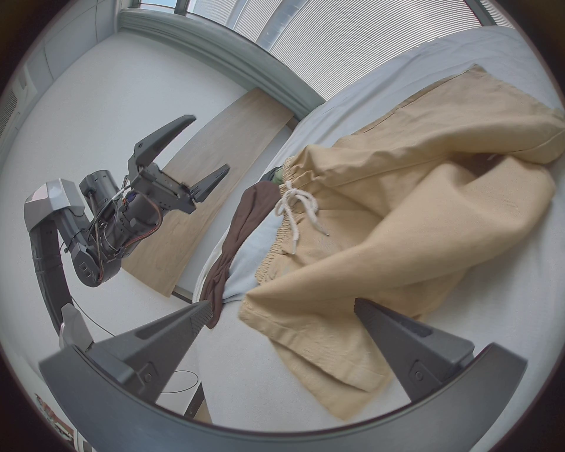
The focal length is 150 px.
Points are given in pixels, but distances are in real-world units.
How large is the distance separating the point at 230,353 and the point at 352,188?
298 mm

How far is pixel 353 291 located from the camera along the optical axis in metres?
0.077

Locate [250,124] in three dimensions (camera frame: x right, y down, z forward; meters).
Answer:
(-0.210, -0.678, 0.896)

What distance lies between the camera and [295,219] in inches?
9.03

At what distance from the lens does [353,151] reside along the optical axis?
14.6 cm

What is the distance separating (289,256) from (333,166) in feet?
0.423

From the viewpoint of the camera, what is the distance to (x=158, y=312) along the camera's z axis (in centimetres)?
61.7

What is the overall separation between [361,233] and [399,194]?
0.176ft

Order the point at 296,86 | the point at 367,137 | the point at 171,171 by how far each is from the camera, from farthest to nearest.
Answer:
the point at 296,86 > the point at 171,171 > the point at 367,137

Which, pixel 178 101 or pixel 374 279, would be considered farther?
pixel 178 101

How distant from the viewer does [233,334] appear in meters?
0.227

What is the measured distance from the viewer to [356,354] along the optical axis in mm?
82

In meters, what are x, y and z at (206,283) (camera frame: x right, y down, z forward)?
(-0.210, 0.158, 0.382)

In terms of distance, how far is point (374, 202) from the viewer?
0.124 meters

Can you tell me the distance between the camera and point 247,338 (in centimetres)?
19.5

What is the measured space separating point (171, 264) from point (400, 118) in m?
0.962

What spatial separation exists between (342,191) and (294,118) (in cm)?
123.8

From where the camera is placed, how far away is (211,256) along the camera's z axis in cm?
63.7

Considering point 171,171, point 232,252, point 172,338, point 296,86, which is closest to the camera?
point 172,338

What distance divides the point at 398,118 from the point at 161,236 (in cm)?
94.9

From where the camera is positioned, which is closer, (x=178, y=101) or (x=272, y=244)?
(x=272, y=244)

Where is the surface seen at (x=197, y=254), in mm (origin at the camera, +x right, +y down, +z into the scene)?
(-444, 149, 738)

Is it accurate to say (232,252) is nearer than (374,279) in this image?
No
